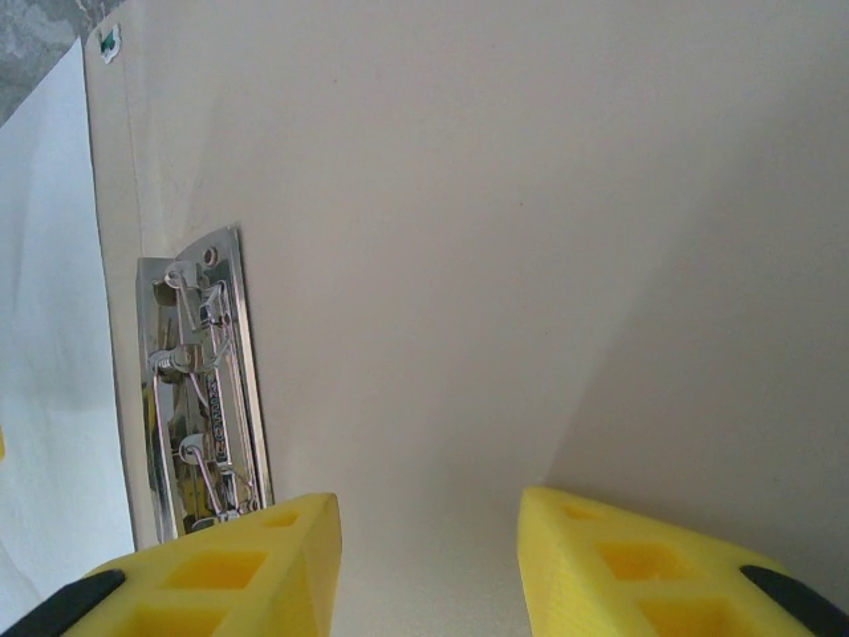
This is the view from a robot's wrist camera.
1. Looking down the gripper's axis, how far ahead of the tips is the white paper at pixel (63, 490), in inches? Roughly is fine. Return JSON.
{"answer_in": 3}
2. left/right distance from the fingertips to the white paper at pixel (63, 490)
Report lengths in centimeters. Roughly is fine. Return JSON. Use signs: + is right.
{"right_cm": -14}
